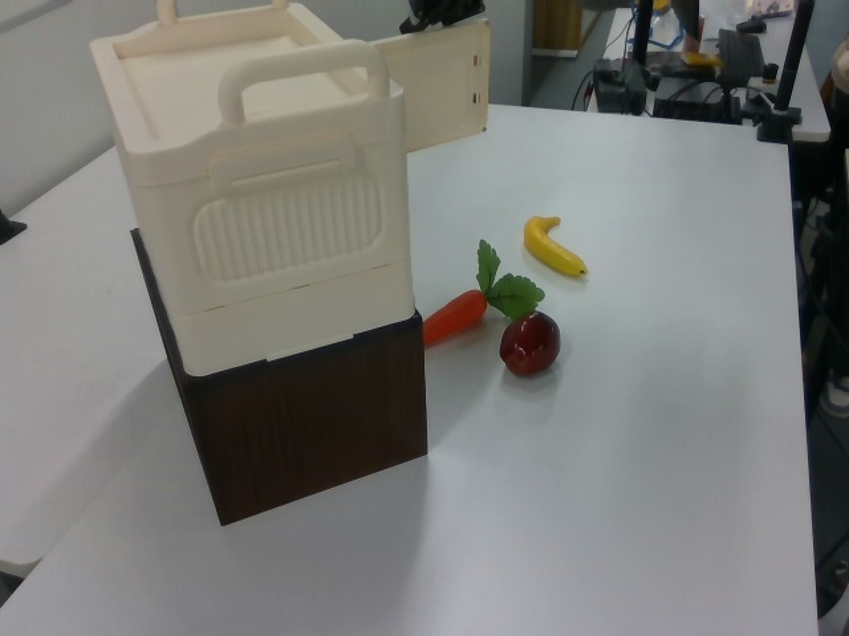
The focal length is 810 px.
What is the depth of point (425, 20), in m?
1.037
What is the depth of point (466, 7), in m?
1.051
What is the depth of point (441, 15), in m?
1.039
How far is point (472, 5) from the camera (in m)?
1.045
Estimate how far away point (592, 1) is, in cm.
85.2
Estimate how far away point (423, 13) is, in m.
1.029
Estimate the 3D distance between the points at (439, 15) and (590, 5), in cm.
24.3
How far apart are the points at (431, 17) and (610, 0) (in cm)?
27.6
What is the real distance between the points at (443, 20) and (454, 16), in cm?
1.5
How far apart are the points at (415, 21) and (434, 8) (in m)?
0.038
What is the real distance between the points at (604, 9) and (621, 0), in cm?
2.2
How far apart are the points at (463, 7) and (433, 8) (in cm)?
5.5
